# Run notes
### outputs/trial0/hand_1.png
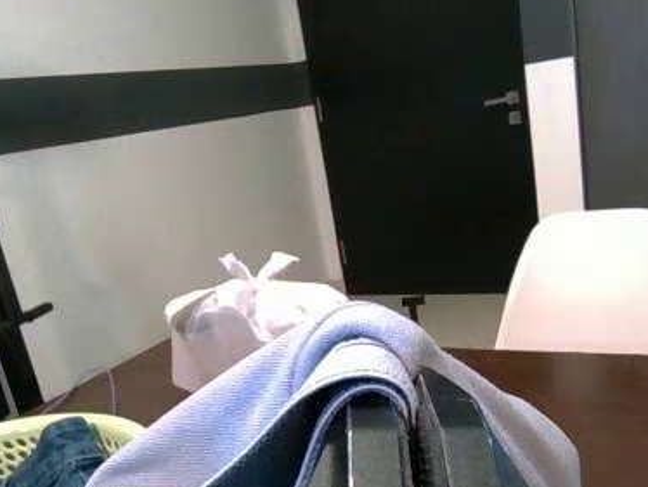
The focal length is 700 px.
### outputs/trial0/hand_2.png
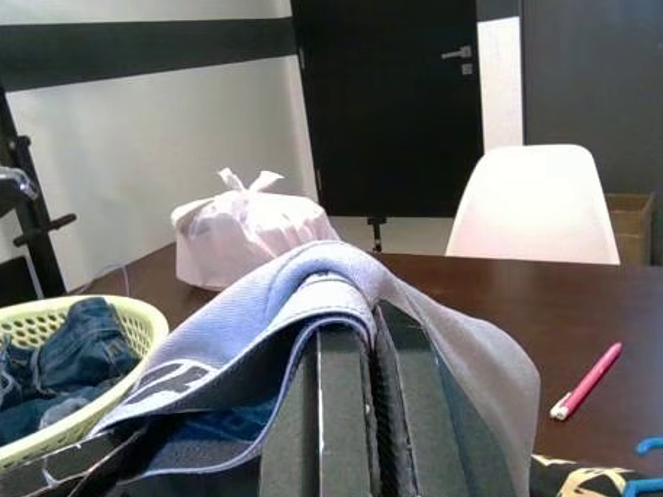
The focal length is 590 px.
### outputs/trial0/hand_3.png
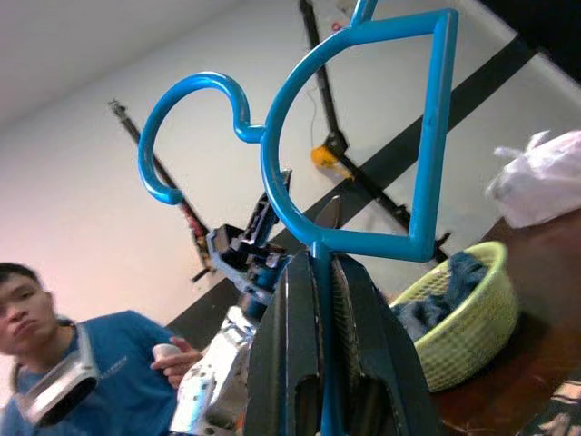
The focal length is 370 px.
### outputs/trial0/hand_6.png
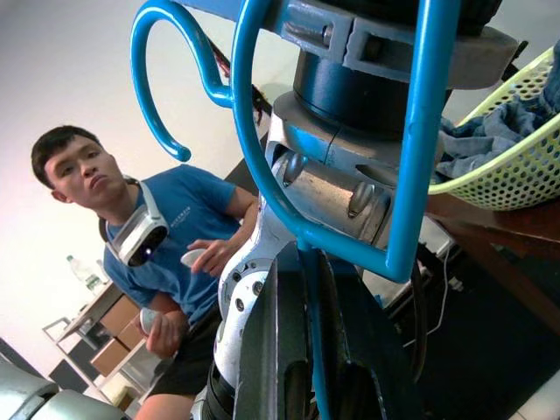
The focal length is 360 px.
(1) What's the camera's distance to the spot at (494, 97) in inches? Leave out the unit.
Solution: 23.6
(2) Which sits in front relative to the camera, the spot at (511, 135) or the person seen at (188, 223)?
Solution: spot at (511, 135)
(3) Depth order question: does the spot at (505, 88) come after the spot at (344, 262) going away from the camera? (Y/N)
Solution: Y
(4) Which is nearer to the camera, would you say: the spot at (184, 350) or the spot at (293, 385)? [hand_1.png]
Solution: spot at (293, 385)
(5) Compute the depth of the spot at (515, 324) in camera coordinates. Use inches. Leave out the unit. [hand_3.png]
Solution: 20.6
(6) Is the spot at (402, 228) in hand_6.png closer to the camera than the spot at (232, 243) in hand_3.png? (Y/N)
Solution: Y
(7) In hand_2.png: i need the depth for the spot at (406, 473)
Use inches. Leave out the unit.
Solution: 2.8
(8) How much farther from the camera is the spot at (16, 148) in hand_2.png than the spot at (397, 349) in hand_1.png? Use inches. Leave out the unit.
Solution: 54.3
